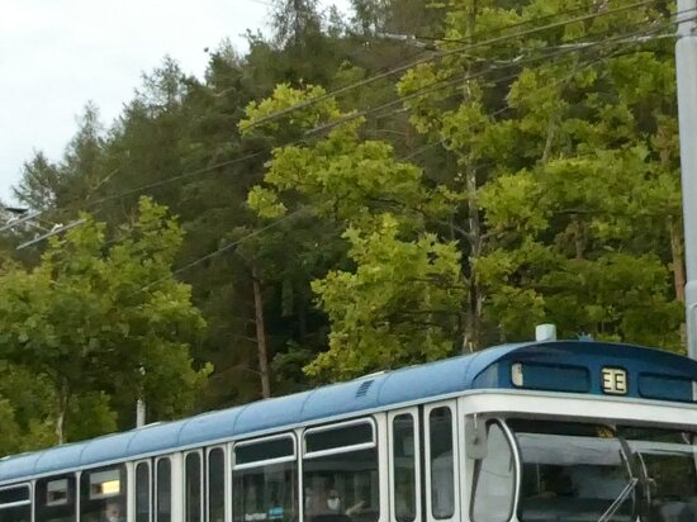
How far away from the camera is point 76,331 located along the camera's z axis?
32.8 meters

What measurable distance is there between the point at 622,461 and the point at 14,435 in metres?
22.5

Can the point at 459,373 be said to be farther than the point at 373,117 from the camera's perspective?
No

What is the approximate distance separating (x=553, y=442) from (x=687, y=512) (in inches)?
51.8

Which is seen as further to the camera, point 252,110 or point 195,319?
point 195,319

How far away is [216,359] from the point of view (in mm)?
58581

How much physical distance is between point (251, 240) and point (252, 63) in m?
8.80

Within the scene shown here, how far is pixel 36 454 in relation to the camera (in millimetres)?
19349

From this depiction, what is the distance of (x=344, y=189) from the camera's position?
76.3 ft

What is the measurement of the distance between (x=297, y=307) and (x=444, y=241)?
109 ft

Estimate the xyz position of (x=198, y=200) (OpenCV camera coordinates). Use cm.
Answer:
(-479, -191, 5626)

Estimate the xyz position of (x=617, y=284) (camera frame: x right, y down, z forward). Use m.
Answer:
(3.45, 0.30, 22.47)

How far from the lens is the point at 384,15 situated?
57.0m

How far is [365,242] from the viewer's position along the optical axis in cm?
2293

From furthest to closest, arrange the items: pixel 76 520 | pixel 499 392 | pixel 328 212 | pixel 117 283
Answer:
pixel 117 283, pixel 328 212, pixel 76 520, pixel 499 392

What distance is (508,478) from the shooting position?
1227 cm

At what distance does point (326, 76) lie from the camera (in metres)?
59.0

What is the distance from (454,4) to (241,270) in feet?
112

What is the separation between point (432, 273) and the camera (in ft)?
73.8

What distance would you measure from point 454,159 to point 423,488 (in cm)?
1296

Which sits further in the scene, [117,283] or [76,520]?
[117,283]

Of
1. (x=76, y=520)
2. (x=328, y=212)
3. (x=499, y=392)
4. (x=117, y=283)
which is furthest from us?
(x=117, y=283)

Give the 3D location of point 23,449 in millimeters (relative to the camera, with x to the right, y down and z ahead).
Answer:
(-6242, 3612, 33598)
